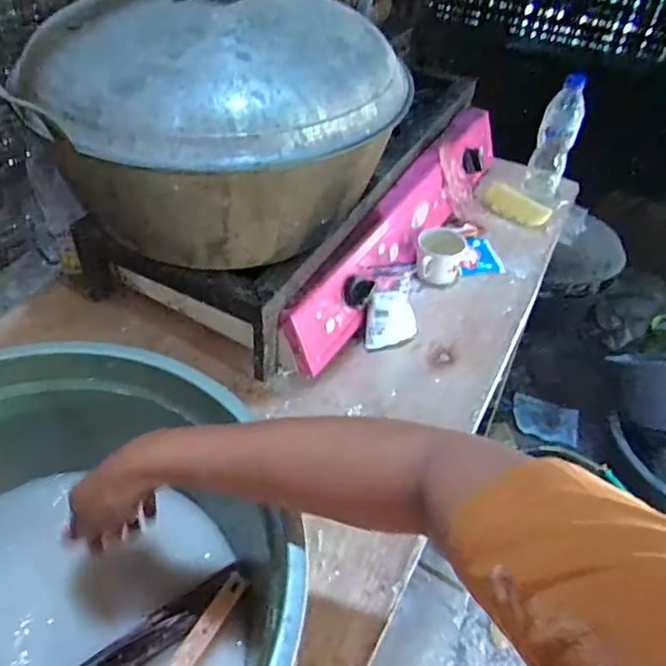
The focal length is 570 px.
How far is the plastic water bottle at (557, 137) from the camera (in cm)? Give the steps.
Endpoints: (578, 73), (535, 199)
Real span ≈ 24.5 cm
Span in the image = sqrt((578 - 535)^2 + (199 - 73)^2) = 133 px
Depth = focal length * real span / span in the image = 570 * 24.5 / 133 = 105.0 cm
